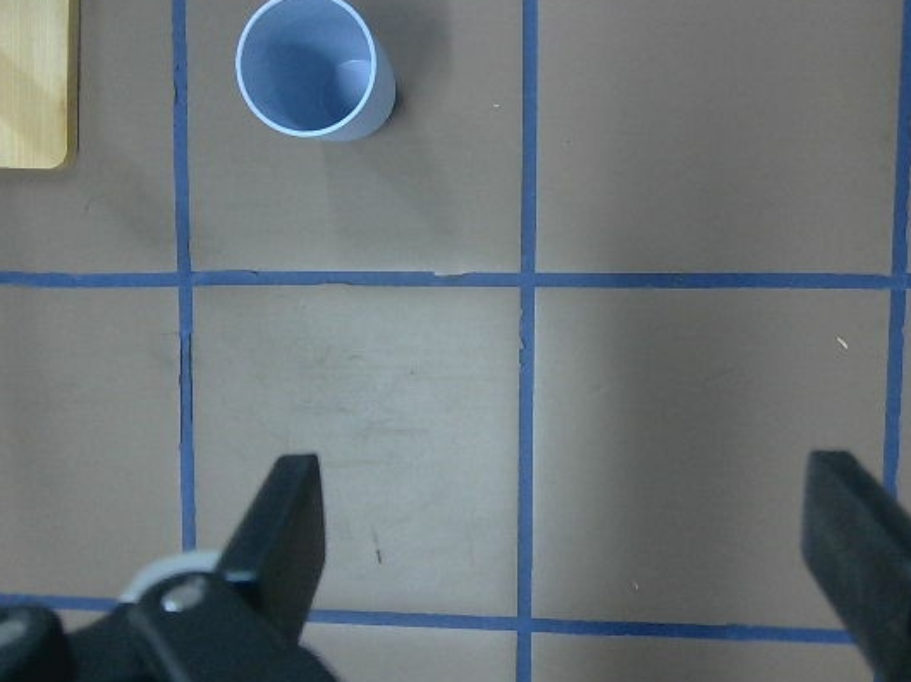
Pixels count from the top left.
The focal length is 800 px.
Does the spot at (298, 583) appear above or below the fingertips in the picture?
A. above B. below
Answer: B
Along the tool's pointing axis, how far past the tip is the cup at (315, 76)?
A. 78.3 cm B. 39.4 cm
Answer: B
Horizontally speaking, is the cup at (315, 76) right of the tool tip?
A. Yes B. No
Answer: B
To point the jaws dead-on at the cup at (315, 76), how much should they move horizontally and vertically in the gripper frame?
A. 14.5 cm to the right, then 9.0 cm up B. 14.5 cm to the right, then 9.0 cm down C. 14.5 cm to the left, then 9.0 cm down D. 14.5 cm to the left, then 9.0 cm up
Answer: D
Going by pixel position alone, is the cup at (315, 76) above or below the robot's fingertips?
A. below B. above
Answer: B
